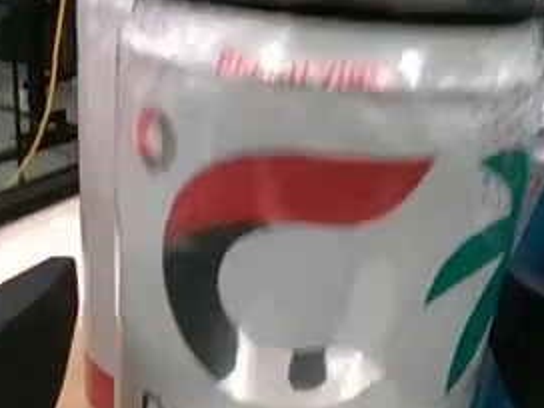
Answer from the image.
Is the point at (431, 47) at less than 10 centimeters from the camera?
Answer:
yes
does the point at (157, 249) sit further than 4.5 centimeters away from the lens
Answer:
yes
Can you tell how far the point at (297, 377) is from the camera? Give it in cm.
Answer:
8.4 centimeters
Between the point at (297, 377) and the point at (393, 81), how far is it? Give it in cm.
Answer:
3.9 centimeters
